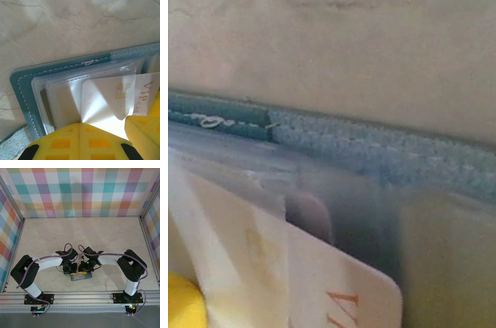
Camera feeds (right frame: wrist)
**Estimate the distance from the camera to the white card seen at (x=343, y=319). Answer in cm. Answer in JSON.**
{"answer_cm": 7.4}

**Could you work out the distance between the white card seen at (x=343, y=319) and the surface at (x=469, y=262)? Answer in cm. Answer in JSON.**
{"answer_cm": 2.2}

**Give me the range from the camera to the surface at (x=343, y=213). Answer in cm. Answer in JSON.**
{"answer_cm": 7.5}

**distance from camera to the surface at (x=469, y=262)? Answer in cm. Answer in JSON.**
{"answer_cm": 6.8}

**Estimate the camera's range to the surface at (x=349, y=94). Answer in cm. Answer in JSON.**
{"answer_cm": 7.4}

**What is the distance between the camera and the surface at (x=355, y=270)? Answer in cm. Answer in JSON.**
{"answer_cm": 6.9}

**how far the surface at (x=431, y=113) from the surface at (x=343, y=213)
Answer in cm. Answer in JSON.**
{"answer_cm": 2.0}

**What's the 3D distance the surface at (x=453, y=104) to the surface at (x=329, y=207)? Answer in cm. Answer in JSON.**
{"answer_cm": 2.5}

